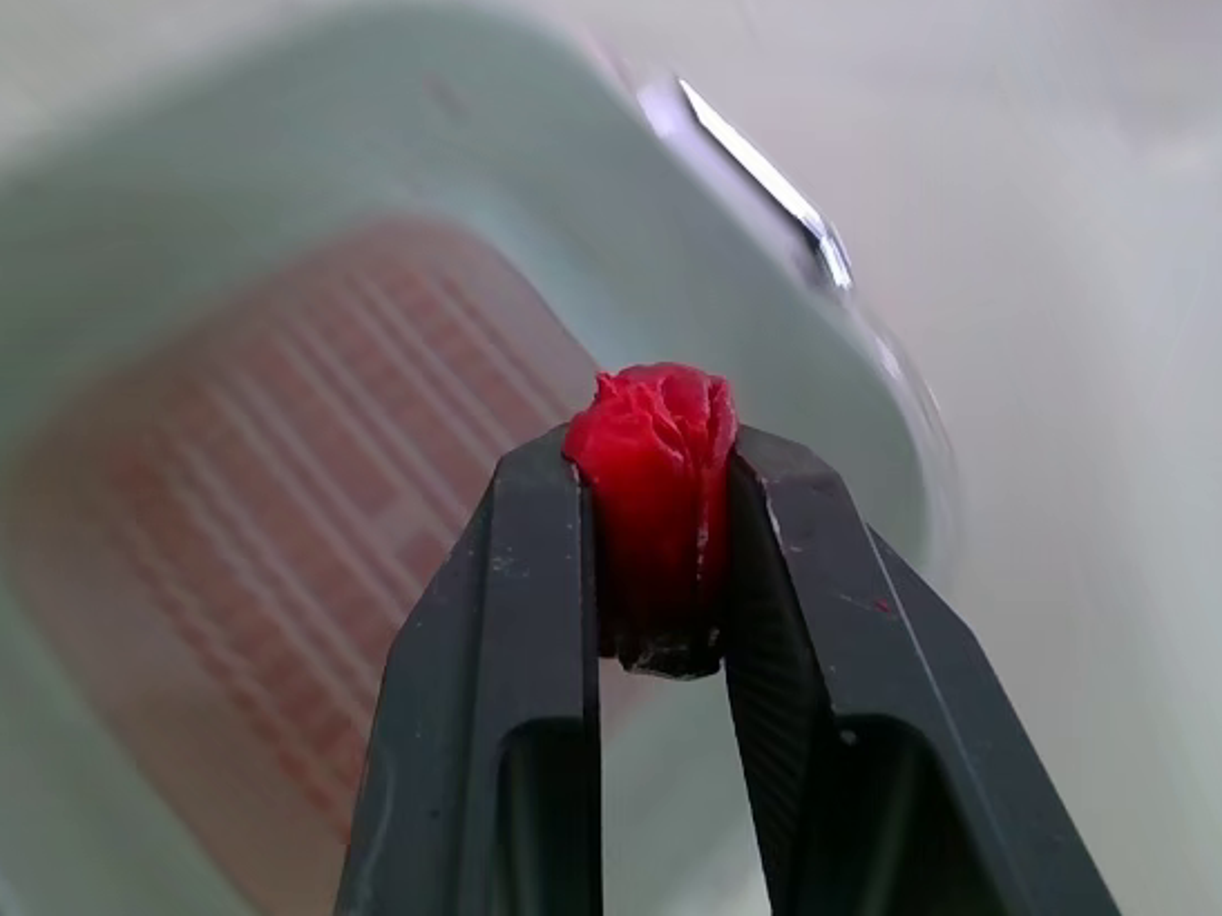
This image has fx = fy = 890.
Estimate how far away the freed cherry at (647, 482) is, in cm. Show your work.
Actual span ≈ 2.9 cm
Edges: (635, 671), (655, 366)
Span in the image = √((655 - 635)² + (671 - 366)²) = 306 px
Distance from the camera = focal length × actual span / span in the image = 890 × 2.9 / 306 = 8.4 cm
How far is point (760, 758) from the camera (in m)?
0.071
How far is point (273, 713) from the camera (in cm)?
17.3
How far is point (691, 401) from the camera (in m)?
0.081
